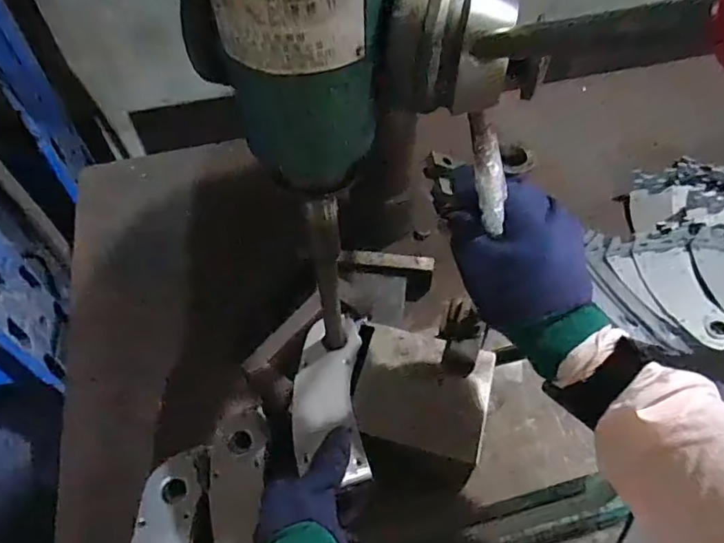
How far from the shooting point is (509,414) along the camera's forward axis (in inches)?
22.84

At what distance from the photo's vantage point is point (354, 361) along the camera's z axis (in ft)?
1.758

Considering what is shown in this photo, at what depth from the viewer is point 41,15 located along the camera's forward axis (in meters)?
1.123

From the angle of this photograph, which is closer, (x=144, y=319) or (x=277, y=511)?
(x=277, y=511)

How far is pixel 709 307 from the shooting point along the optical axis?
0.683 meters

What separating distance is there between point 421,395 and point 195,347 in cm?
34.2

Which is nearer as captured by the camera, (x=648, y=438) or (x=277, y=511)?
(x=648, y=438)

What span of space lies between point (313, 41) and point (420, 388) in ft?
1.183

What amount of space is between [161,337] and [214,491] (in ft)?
0.820

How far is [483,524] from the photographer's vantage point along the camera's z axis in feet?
1.825

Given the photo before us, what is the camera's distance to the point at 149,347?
702 mm

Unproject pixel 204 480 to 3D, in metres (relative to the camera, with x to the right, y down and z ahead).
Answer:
(-0.158, 0.210, 0.538)

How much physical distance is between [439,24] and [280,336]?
13.81 inches

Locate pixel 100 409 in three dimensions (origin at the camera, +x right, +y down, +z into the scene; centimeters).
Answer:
(-31.7, 16.8, 65.3)

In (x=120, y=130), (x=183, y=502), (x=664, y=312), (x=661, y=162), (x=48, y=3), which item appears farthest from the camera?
(x=120, y=130)

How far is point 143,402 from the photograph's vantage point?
0.664m

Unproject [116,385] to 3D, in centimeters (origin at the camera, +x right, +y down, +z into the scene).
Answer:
(-30.6, 14.2, 67.1)

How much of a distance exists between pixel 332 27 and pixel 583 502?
51.7cm

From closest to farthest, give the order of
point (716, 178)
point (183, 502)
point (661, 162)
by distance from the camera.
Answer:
point (183, 502) < point (716, 178) < point (661, 162)

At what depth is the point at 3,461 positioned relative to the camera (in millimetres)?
934

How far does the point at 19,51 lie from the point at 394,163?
2.521 feet

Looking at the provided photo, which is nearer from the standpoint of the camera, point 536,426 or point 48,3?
point 536,426

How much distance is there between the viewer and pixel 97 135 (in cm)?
133.5
